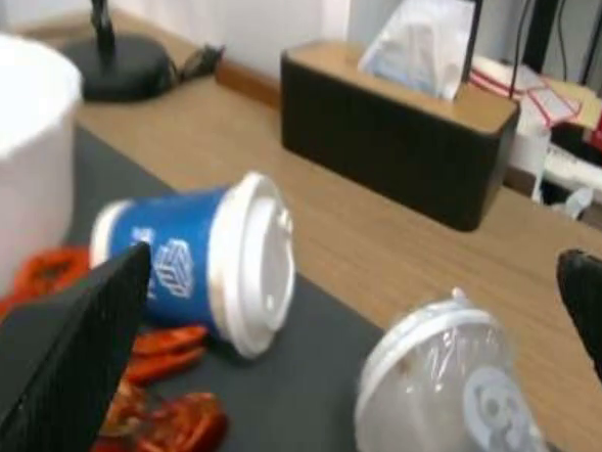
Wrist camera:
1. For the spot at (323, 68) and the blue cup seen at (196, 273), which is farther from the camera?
The spot at (323, 68)
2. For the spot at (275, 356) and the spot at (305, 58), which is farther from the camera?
The spot at (305, 58)
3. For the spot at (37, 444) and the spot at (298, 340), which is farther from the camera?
The spot at (298, 340)
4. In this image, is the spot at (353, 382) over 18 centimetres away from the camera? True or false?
True
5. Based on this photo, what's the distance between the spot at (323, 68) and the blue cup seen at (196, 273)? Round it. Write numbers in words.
Twenty-six centimetres
